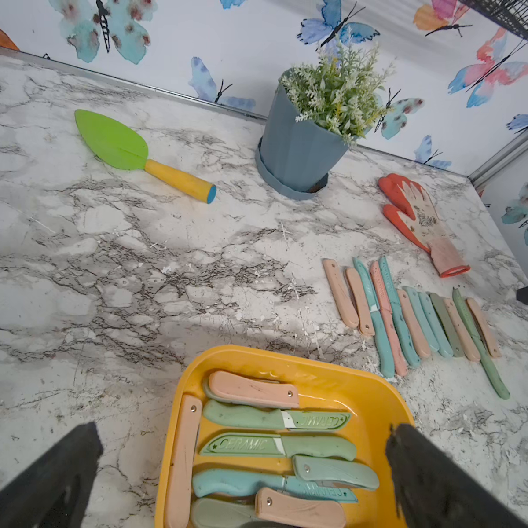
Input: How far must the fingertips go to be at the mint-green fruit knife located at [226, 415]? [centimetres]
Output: 21
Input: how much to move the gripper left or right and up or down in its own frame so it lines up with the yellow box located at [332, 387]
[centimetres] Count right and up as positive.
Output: [10, -16]
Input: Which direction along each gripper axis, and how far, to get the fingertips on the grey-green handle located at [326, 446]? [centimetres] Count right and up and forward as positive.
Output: [9, -19, 12]
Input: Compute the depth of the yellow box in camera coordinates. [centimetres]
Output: 32
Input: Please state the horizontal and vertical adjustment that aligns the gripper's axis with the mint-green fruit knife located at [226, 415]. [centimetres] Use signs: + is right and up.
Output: [-1, -16]
